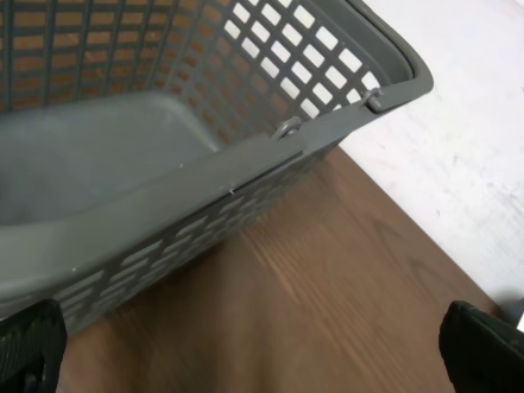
Measured from the camera, the grey basket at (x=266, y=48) is 434 millimeters away.
Compared with the fingertips, the grey basket sits off to the side by 13 millimeters right.
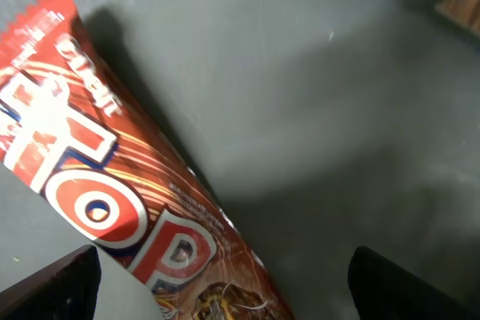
Measured from the camera, the packet at (x=41, y=102) is 84 millimeters away.
Compared with the fingertips, the packet at (x=41, y=102) sits off to the side by 53 millimeters left.
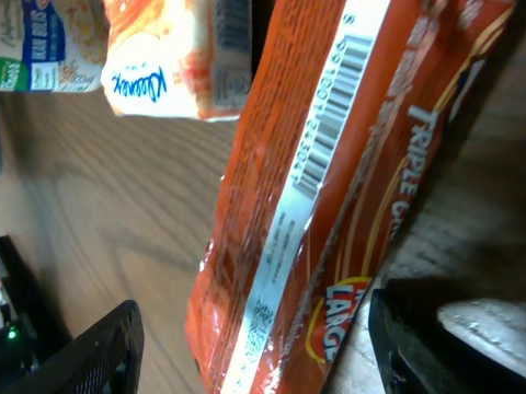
Measured from the camera, the packet at (x=372, y=65) is 62 millimeters away.
Compared with the fingertips, the packet at (x=372, y=65) sits off to the side by 21 millimeters right.
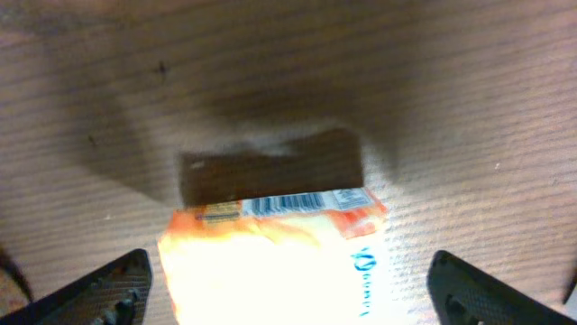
Measured from the camera, the packet is 88 millimeters away.
Compared with the fingertips, the packet sits off to the side by 4 millimeters left.
